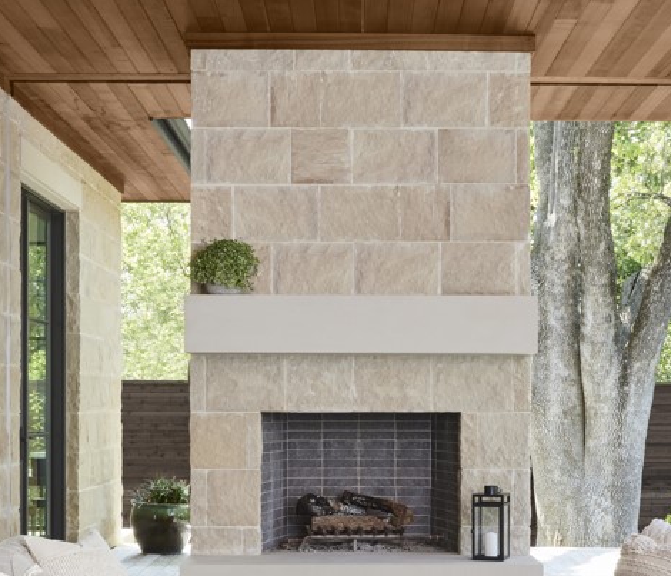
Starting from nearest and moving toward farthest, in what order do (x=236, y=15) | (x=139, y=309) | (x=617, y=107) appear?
(x=236, y=15)
(x=617, y=107)
(x=139, y=309)

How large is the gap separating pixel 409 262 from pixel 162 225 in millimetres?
12371

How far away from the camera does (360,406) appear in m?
5.74

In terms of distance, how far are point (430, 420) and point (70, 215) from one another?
355 cm

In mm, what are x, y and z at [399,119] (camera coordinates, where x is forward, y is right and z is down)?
(5851, 328, -852)

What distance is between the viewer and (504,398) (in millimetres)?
5741

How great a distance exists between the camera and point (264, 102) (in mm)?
5864

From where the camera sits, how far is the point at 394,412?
5.82 metres

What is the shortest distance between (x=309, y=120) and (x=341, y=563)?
225 cm

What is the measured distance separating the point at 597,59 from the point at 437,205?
1187 millimetres

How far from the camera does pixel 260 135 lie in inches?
230

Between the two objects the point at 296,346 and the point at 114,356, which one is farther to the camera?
the point at 114,356

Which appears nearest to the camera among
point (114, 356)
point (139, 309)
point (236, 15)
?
point (236, 15)

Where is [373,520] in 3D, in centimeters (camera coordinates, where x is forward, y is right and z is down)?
(607, 21, 127)

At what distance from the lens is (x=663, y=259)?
9.02 m

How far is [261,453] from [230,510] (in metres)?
0.33

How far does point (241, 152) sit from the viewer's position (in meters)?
5.84

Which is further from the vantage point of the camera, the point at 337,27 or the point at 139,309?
the point at 139,309

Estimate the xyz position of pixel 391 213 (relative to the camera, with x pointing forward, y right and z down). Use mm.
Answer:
(5814, 291, -373)

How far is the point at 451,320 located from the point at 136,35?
2133 millimetres

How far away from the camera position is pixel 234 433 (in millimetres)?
5747

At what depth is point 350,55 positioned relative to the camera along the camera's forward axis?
587 centimetres

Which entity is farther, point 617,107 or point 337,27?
point 617,107
